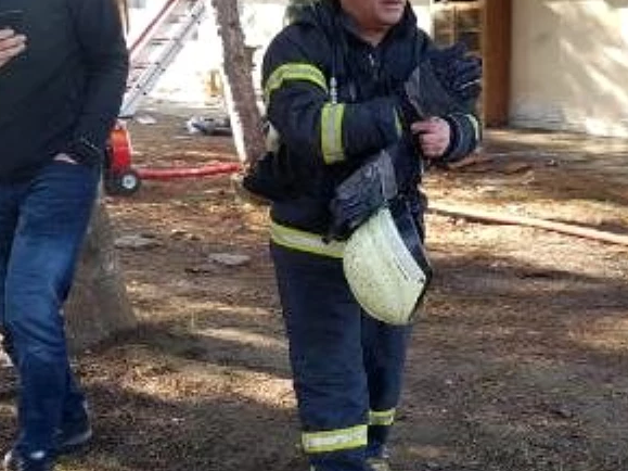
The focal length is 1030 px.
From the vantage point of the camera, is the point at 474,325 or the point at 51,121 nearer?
the point at 51,121

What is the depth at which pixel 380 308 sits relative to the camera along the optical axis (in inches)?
110

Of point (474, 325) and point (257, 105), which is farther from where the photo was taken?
point (257, 105)

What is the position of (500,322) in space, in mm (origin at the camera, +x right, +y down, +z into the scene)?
(967, 452, 5280)

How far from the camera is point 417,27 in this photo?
2997 mm

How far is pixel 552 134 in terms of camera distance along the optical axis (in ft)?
40.2

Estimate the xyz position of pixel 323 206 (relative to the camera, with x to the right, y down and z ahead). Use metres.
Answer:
(0.03, -0.08, 2.94)

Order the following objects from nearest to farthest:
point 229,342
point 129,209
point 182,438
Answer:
point 182,438 < point 229,342 < point 129,209

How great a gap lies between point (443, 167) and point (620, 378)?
193 cm

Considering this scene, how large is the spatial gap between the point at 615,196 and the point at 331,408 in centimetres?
590

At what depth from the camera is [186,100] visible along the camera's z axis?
18.2m

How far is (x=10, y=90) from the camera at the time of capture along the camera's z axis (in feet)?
10.9

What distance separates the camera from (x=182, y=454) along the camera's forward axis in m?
3.81

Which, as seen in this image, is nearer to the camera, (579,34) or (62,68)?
(62,68)

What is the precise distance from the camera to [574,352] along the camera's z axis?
479cm

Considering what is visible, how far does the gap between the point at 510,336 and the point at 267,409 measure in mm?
1475

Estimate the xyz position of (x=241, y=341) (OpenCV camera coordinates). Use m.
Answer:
(-0.35, 0.52, 5.04)

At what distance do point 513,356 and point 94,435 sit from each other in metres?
1.95

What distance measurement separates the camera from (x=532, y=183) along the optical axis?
9156 mm

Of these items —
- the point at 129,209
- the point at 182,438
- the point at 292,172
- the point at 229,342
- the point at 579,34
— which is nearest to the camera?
the point at 292,172

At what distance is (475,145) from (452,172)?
7131mm

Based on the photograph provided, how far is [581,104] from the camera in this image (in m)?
12.2

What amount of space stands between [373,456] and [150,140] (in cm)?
984
